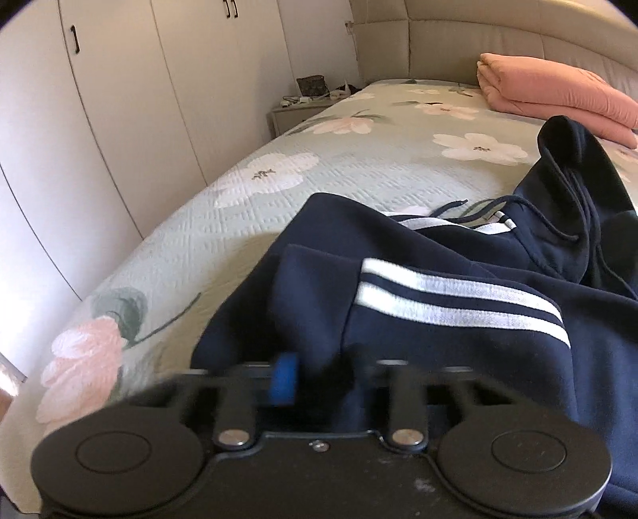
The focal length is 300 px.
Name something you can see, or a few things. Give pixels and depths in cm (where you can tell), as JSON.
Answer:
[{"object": "folded pink blanket", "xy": [558, 95]}, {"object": "pale floral quilt", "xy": [319, 168], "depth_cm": 45.3}, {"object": "nightstand", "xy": [298, 111], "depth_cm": 143.6}]

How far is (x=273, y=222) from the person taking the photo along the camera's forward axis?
345 mm

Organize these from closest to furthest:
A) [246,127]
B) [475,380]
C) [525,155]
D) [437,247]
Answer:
[475,380], [437,247], [525,155], [246,127]

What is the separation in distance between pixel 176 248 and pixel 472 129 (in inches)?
25.35

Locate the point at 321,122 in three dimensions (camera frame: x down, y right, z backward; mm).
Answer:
(-409, -1, -699)

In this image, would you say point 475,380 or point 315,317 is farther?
point 315,317

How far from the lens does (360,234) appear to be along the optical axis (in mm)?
193

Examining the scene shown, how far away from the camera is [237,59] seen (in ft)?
3.905

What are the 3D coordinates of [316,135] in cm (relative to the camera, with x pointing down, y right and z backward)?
(-31.8, -1.2, -60.5)

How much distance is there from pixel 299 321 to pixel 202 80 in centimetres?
142.5

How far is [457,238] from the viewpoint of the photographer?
0.231m

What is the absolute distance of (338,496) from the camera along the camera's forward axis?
0.042m

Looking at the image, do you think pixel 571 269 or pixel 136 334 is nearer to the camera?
pixel 571 269

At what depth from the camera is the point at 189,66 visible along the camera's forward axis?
96.3 centimetres

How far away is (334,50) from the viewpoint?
1392 mm

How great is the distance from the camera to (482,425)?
2.18 inches

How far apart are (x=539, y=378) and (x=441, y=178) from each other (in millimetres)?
336

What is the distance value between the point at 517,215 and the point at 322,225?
202 mm
